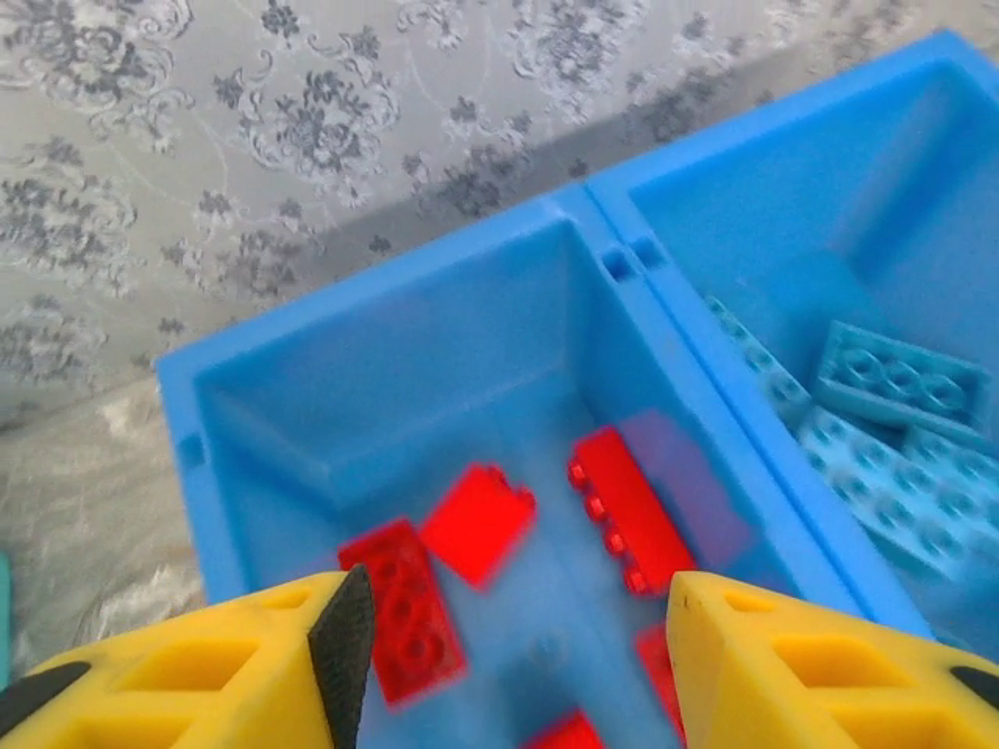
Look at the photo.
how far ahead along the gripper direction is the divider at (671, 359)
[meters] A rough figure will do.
0.10
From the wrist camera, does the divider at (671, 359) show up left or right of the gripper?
right
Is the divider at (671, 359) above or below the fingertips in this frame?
above
